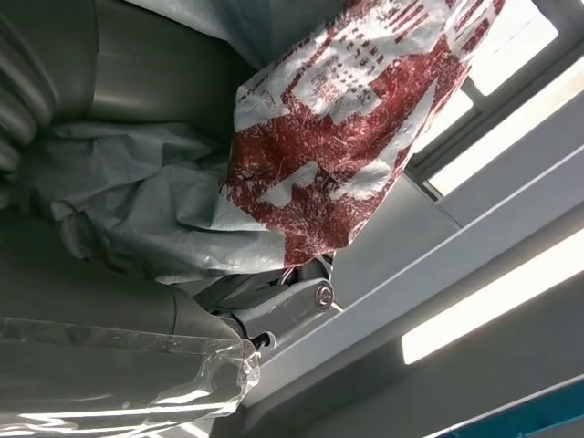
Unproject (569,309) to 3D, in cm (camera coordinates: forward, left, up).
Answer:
(164.5, -117.5, -38.4)

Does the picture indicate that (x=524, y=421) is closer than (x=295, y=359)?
Yes

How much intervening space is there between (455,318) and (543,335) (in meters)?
0.570

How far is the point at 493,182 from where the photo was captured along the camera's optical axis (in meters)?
1.979

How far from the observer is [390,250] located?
2.186 meters

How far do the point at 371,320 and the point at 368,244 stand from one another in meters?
0.449

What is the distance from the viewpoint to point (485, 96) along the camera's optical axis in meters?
1.845

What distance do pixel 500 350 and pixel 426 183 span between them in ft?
2.830

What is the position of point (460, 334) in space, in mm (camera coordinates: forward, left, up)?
(1353, -584, -400)

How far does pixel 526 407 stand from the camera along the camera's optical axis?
1.007m

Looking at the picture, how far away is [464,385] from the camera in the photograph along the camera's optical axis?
1831mm

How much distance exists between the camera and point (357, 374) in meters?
2.268

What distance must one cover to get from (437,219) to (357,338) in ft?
2.738

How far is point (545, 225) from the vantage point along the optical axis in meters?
1.829

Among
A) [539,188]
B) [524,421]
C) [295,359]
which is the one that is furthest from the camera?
[295,359]

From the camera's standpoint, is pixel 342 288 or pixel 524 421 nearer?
pixel 524 421

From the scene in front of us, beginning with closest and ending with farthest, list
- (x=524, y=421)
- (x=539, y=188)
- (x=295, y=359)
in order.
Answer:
(x=524, y=421), (x=539, y=188), (x=295, y=359)

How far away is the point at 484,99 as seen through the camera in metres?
1.853

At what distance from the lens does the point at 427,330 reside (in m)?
1.487

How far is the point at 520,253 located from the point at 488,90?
78.4 cm

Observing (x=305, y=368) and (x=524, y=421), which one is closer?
(x=524, y=421)

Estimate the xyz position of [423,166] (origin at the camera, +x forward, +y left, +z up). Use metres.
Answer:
(1.990, -0.667, 0.265)

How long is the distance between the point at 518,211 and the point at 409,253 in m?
0.589
